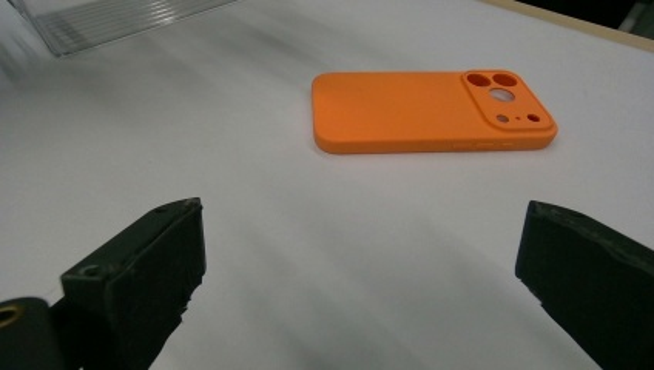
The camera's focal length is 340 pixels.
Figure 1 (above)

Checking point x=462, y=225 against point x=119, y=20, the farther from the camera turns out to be point x=119, y=20.
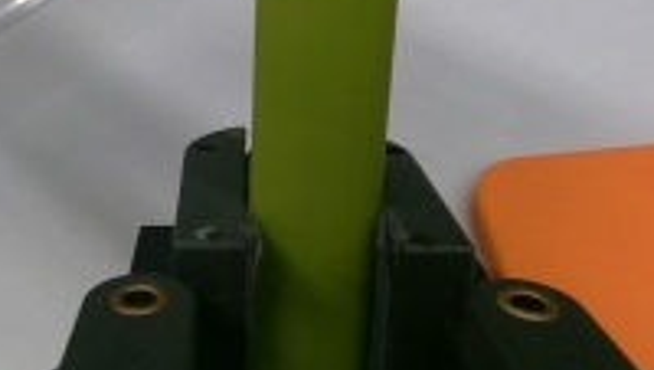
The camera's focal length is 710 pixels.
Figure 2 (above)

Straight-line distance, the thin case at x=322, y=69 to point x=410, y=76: 16.8 cm.
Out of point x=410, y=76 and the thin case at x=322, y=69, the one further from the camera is point x=410, y=76.
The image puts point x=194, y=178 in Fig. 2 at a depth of 8.7 cm.
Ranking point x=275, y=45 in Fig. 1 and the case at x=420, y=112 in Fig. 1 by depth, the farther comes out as point x=275, y=45 in Fig. 1.
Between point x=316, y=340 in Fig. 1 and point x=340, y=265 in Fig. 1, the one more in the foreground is point x=316, y=340 in Fig. 1.
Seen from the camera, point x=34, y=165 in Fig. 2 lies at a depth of 21.5 cm.
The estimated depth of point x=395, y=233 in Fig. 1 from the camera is 16.7 cm.
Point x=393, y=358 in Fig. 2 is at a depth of 7.9 cm.
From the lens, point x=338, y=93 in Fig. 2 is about 7.6 cm away.
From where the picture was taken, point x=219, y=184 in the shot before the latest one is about 18.8 cm away.
